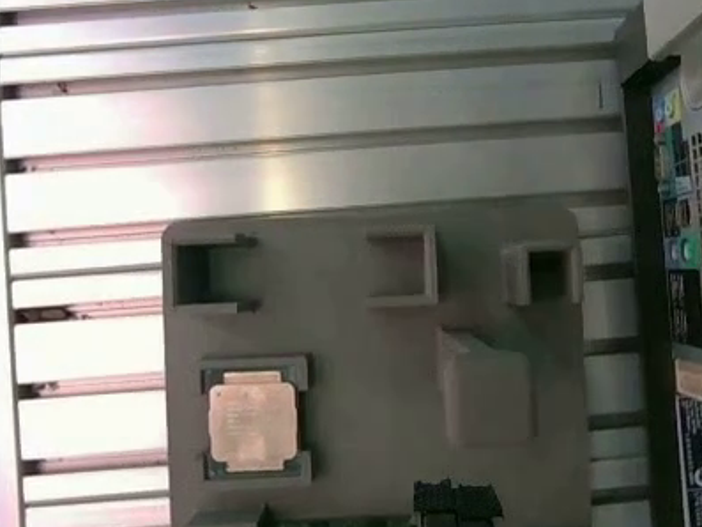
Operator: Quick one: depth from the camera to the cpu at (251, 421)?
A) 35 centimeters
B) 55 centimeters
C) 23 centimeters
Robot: A)
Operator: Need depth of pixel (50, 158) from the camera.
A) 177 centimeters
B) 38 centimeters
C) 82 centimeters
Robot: B)
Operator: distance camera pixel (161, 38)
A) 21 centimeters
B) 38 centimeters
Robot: B)
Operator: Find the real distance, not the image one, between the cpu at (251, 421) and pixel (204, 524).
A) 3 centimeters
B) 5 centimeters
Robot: B)
